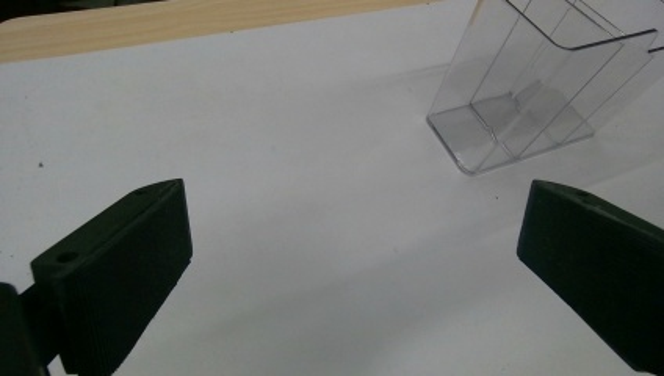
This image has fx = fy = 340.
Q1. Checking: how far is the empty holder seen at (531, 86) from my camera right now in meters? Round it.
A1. approx. 0.17 metres

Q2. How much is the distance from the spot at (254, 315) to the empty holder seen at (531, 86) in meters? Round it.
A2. approx. 0.18 metres

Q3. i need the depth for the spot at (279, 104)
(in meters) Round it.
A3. approx. 0.26 metres

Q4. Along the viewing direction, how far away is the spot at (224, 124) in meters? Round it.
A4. approx. 0.24 metres

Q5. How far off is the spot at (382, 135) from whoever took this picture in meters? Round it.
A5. approx. 0.25 metres

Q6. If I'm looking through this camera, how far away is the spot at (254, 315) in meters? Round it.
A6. approx. 0.18 metres

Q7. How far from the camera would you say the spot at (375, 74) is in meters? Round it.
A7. approx. 0.28 metres

